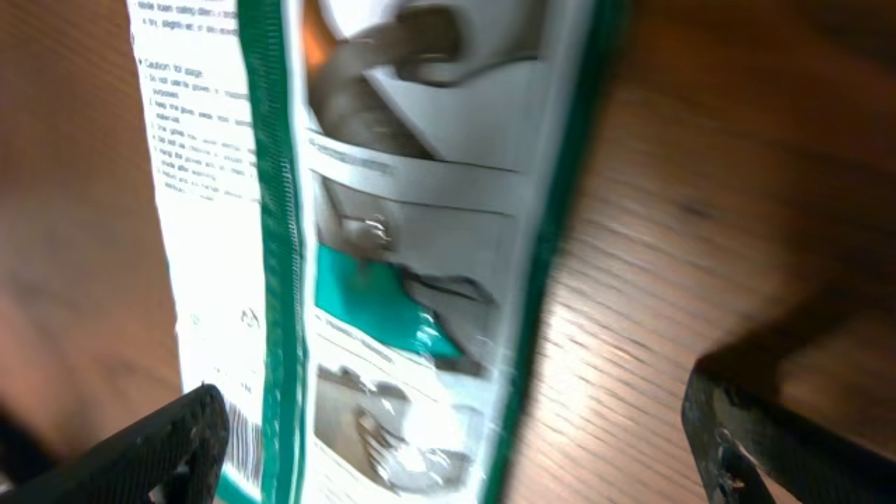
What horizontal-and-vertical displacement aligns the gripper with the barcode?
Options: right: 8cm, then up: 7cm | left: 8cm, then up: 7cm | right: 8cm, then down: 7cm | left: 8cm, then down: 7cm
left: 8cm, then down: 7cm
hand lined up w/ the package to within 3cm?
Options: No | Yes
Yes
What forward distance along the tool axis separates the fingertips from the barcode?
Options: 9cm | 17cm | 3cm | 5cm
5cm
